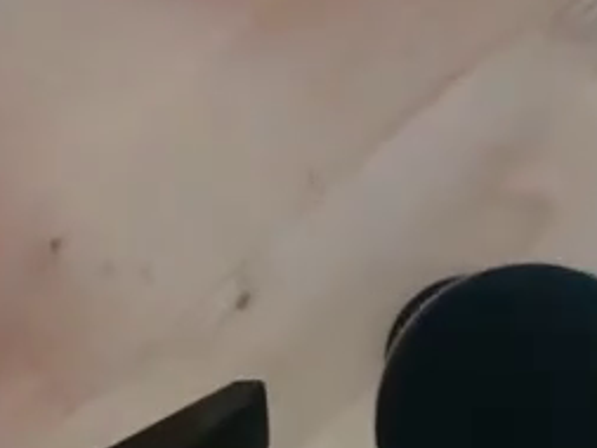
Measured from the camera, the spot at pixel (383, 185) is 21 centimeters away.
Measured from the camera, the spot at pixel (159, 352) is 21 centimeters away.
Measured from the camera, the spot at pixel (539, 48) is 20 centimeters away.
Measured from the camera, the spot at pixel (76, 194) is 21 centimeters away.
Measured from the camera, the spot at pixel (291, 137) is 21 centimeters away.
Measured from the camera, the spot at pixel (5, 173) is 22 centimeters away.
